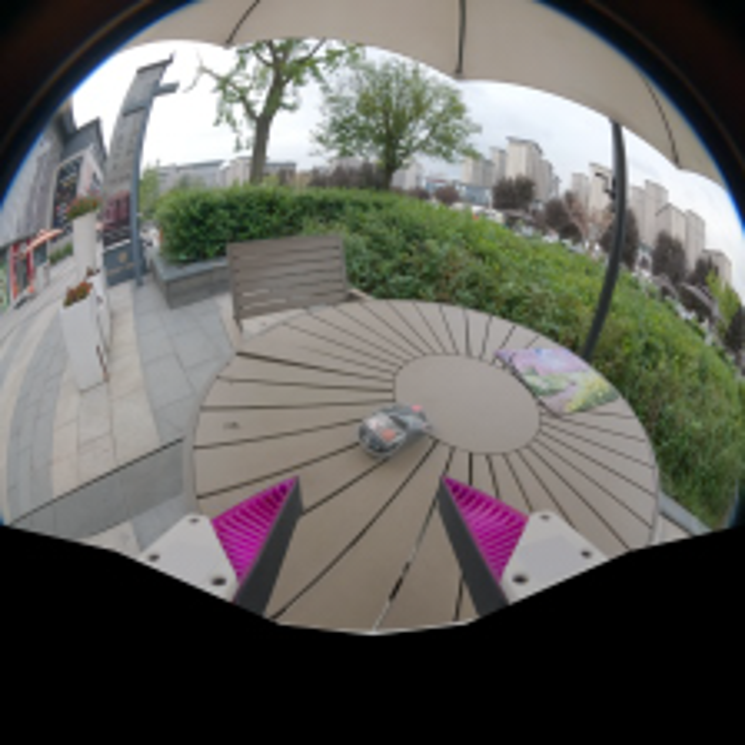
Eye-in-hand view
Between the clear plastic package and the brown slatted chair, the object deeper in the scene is the brown slatted chair.
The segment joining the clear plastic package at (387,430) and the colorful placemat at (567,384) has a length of 42 centimeters.
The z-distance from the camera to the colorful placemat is 50 centimeters.
